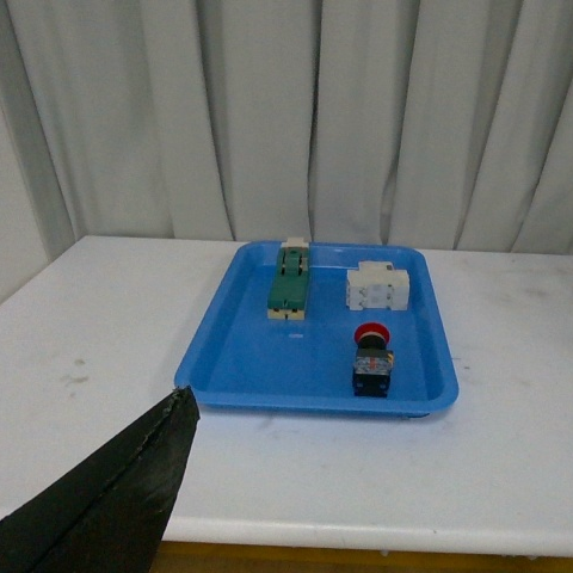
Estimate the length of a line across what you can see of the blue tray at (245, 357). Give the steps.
Real size ≈ 26.2 cm
Edges: (203, 321), (445, 334)
Apparent size = √((445 - 203)² + (334 - 321)²) = 242 px
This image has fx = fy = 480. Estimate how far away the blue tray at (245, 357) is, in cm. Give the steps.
Distance from the camera = focal length · real size / apparent size = 480 · 26.2 / 242 = 52.0 cm
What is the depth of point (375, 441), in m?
0.423
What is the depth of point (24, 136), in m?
0.625
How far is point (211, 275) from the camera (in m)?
0.662
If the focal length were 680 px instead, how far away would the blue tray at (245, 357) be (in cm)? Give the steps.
Distance from the camera = focal length · real size / apparent size = 680 · 26.2 / 242 = 73.6 cm
